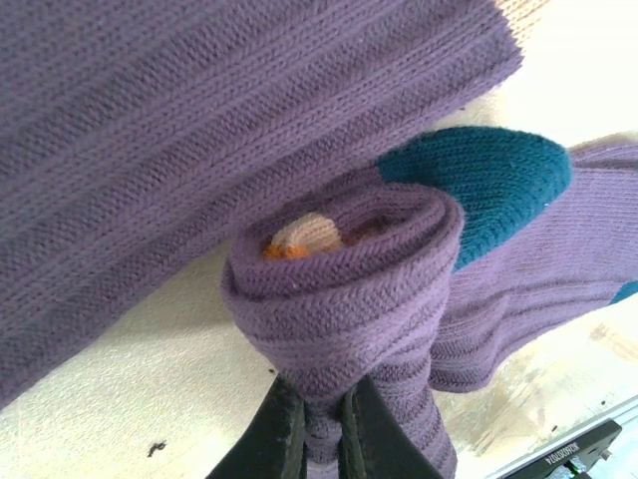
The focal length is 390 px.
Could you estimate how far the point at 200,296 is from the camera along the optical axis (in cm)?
9.2

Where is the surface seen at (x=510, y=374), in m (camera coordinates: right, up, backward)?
(0.103, -0.072, -0.202)

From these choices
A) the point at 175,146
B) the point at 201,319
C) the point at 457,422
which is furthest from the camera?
the point at 457,422

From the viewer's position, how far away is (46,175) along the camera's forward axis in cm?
6.2

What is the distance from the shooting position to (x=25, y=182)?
62 millimetres

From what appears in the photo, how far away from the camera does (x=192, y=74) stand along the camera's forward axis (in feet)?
0.21

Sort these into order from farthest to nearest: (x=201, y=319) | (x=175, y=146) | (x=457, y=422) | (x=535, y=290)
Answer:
(x=457, y=422) > (x=535, y=290) > (x=201, y=319) > (x=175, y=146)

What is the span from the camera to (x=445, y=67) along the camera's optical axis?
7.7 centimetres

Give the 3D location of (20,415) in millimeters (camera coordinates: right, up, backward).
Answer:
(-65, -40, -86)

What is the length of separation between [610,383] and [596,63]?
298 millimetres

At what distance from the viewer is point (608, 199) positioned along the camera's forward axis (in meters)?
0.14

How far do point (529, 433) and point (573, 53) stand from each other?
264 mm

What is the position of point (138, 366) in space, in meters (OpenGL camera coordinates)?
(-0.043, -0.031, -0.093)

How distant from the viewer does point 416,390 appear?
94 mm

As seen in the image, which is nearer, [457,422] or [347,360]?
[347,360]

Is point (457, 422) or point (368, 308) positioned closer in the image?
point (368, 308)

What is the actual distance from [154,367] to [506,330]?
136mm

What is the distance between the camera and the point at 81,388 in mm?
89

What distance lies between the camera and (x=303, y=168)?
0.08 meters

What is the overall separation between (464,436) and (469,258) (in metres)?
0.17

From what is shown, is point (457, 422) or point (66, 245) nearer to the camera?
point (66, 245)

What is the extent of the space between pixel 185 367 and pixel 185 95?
0.07 meters

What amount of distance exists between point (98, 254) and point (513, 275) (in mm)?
132
